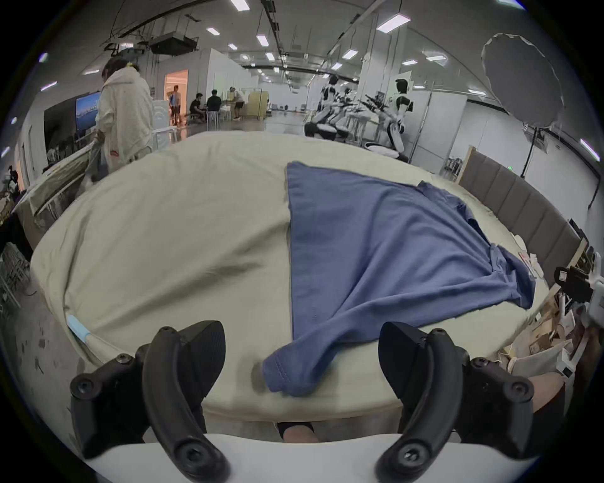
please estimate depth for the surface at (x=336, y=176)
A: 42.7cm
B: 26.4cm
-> A: 42.7cm
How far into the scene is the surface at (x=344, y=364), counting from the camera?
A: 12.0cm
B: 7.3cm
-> A: 12.0cm
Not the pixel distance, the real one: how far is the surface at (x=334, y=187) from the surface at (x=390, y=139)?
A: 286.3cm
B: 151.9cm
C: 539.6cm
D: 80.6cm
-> A: 286.3cm
